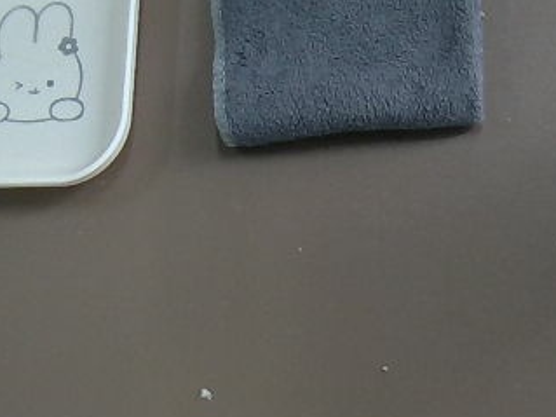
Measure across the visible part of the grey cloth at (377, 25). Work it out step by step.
Actual size ≈ 12.5 cm
Edge pixels: (214, 30), (479, 22)
Apparent size = √((479 − 214)² + (30 − 22)²) = 265 px
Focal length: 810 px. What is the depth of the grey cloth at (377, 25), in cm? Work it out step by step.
Depth = focal length × actual size ÷ apparent size = 810 × 12.5 ÷ 265 = 38.2 cm
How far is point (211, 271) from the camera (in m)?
0.378
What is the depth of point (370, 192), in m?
0.369
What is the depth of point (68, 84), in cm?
40.2
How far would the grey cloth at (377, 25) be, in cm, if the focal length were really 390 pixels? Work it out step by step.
Depth = focal length × actual size ÷ apparent size = 390 × 12.5 ÷ 265 = 18.4 cm
